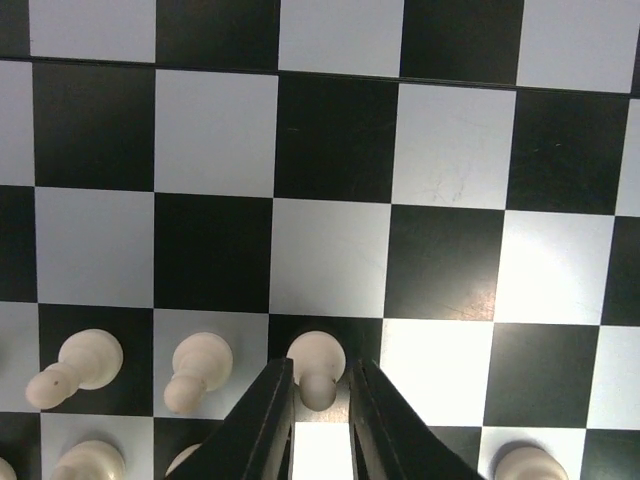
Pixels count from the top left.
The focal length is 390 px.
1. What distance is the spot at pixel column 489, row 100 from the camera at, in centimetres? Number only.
10.3
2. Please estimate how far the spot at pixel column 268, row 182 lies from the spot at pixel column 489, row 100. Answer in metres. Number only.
0.063
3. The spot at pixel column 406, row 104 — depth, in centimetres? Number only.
10.2
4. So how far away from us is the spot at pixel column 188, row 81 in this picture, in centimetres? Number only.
10.0
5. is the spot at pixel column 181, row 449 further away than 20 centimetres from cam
nope
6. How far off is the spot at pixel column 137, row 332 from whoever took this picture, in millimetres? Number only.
107
